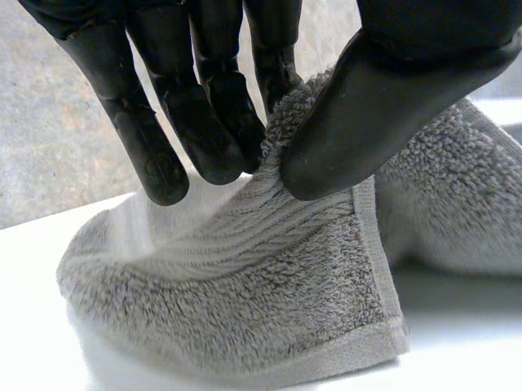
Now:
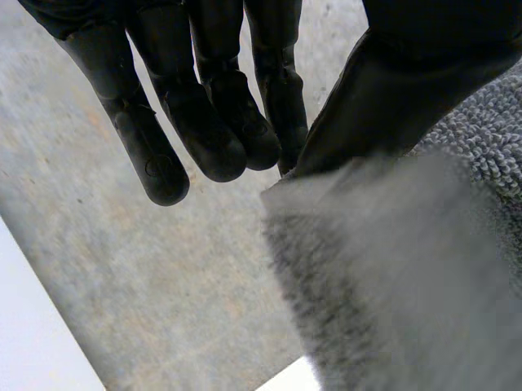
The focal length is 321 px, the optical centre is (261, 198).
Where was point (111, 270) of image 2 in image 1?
out of view
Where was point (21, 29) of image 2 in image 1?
out of view
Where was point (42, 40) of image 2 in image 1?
out of view
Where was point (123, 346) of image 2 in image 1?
out of view
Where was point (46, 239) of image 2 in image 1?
out of view
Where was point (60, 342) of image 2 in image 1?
out of view
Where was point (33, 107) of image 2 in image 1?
out of view
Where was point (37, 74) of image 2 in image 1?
out of view
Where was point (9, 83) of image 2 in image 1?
out of view
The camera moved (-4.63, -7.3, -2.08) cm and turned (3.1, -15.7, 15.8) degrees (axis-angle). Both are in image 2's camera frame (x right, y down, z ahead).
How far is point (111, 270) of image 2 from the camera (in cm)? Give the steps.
In image 1: out of view, so can't triangulate
Estimated depth ≈ 61.6 cm
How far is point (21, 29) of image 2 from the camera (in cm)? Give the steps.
In image 1: out of view, so can't triangulate
Estimated depth ≈ 55.5 cm
